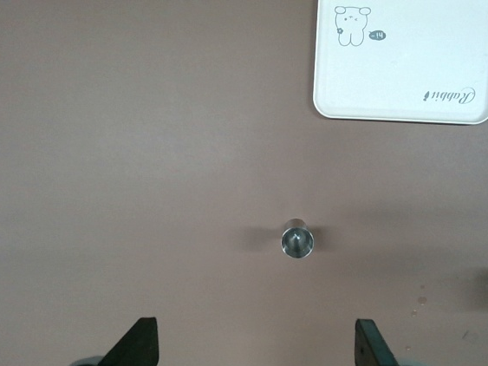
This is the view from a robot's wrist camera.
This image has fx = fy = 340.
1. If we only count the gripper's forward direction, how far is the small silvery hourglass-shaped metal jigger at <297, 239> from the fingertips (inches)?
13.1
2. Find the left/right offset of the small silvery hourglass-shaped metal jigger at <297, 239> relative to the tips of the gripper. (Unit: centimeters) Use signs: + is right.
4.0
